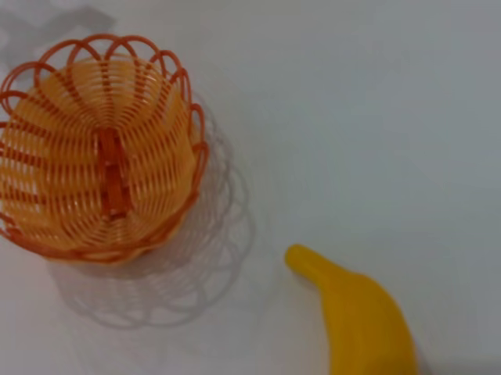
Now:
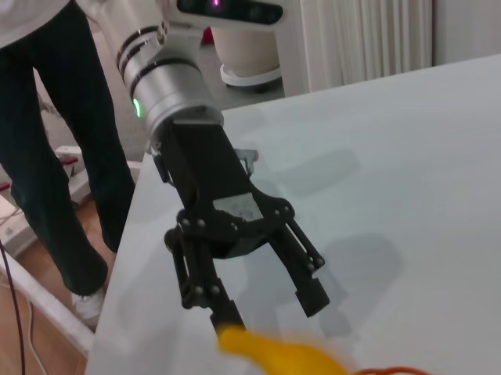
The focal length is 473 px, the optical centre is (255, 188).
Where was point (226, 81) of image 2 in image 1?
out of view
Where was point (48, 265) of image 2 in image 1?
out of view
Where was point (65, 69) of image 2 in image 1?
out of view
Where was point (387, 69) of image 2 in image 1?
out of view
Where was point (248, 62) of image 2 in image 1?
out of view
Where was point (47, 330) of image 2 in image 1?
out of view
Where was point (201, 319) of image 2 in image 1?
out of view
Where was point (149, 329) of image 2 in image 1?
out of view
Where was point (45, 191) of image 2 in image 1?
out of view
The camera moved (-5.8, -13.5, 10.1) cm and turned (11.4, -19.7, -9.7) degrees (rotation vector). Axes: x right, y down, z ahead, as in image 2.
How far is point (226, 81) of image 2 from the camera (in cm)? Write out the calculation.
Same point in image 1: out of view, so can't triangulate
Depth by eye: about 221.2 cm
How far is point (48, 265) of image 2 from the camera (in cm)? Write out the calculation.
Same point in image 1: out of view, so can't triangulate
Depth by eye: about 162.2 cm
